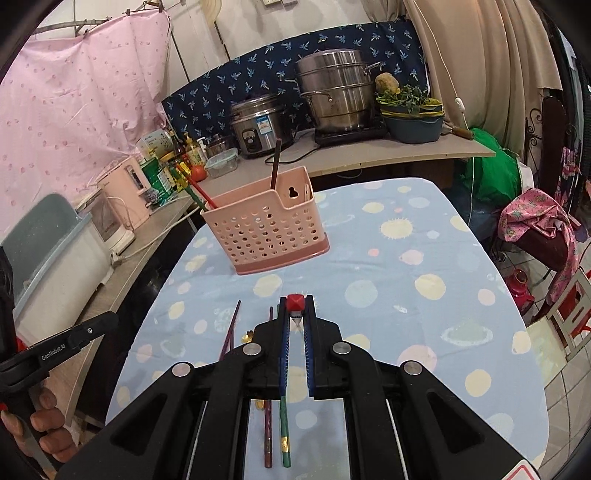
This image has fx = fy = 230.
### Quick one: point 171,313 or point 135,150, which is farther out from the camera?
point 135,150

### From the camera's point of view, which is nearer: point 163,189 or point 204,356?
point 204,356

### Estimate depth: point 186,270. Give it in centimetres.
50.5

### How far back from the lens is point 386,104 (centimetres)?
60.9

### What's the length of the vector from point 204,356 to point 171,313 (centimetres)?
15.1

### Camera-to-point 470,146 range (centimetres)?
55.9

